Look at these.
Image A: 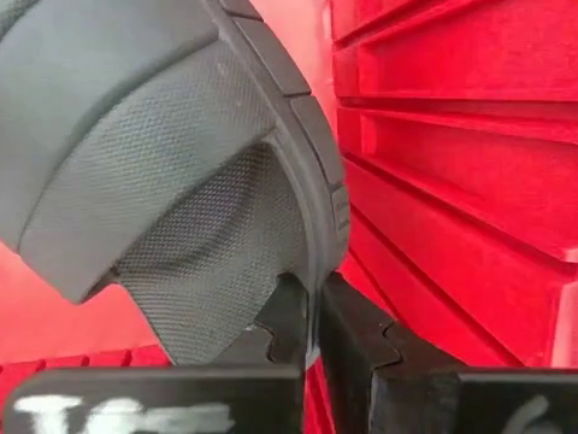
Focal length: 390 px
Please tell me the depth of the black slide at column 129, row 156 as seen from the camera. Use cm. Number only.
8.2
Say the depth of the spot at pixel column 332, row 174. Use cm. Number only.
10.4
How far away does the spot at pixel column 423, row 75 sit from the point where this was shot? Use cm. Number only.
13.3
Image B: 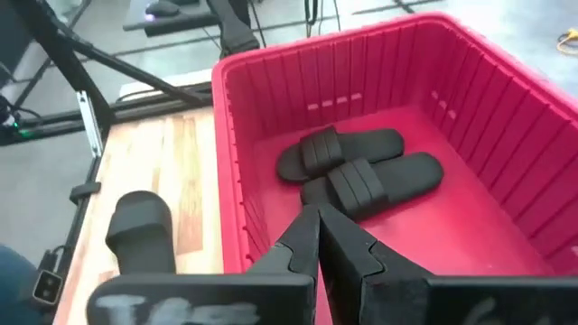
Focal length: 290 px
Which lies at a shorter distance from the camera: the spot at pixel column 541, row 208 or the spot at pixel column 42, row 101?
spot at pixel column 541, row 208
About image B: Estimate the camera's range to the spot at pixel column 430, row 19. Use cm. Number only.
54.1
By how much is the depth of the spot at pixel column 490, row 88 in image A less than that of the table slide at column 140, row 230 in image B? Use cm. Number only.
37.3
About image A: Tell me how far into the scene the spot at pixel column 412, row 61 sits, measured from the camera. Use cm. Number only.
14.0
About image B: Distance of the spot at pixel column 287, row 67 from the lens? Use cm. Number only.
54.9
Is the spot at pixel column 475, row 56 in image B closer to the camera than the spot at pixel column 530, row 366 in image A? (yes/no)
no
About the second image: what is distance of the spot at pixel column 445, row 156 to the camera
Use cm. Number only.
57.8
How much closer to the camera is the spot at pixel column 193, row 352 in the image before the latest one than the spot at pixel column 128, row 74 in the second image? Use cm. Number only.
56.4
